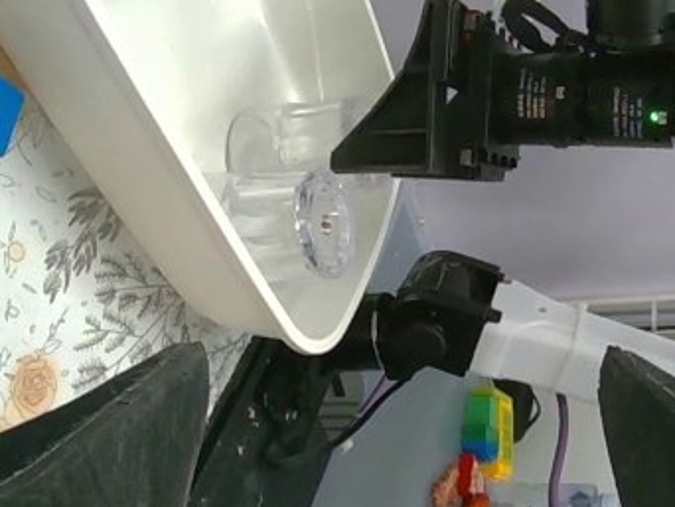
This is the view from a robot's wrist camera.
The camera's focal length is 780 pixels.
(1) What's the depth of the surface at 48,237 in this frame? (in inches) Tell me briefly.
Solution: The range from the camera to the surface at 48,237 is 15.6 inches.
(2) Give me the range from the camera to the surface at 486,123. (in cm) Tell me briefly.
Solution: The surface at 486,123 lies at roughly 44.2 centimeters from the camera.
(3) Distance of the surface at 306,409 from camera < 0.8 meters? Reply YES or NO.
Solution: YES
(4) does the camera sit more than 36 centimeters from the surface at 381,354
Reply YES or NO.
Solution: YES
